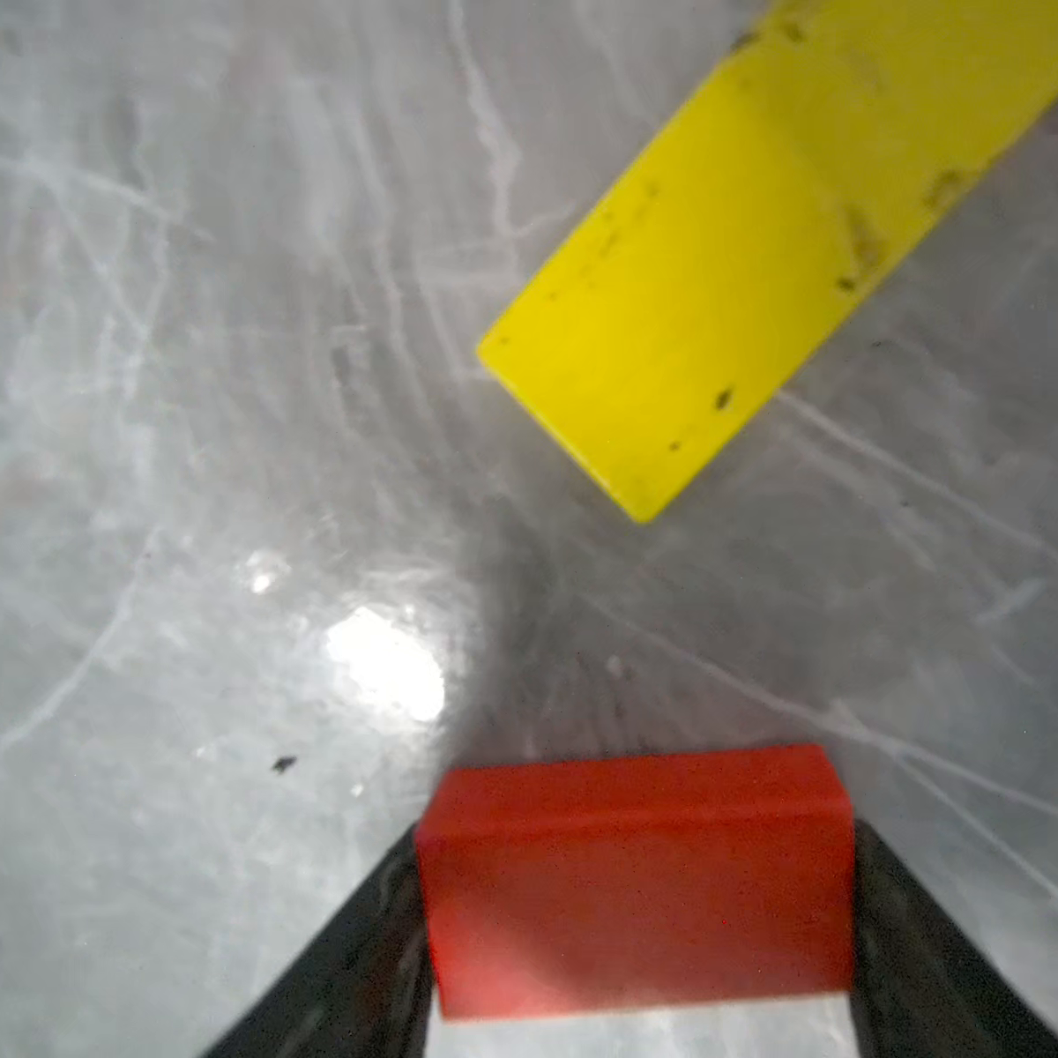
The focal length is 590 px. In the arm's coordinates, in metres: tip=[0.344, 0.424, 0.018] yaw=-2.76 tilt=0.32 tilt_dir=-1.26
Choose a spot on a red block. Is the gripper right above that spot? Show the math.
Red block: pixel (634, 917)
Where the gripper would land: (617, 857)
Error right in the picture ≈ 0.002 m
Error up in the picture ≈ 0.002 m
Picture right, in the arm's axes = (cos(yaw), sin(yaw)) = (cos(-2.76), sin(-2.76)) = (-0.928, -0.372)
Picture up, in the arm's axes = (-sin(yaw), cos(yaw)) = (0.372, -0.928)
Move = error right × picture right + error up × picture up = 0.002 × (-0.928, -0.372) + 0.002 × (0.372, -0.928) = (-0.001, -0.003) m
Target = tip + move = (0.344, 0.424) + (-0.001, -0.003) = (0.343, 0.421) m
Length of the move = √((-0.001)² + (-0.003)²) = 0.003 m
Lined up (within 0.02 m)? 0.003 < 0.02, so yes
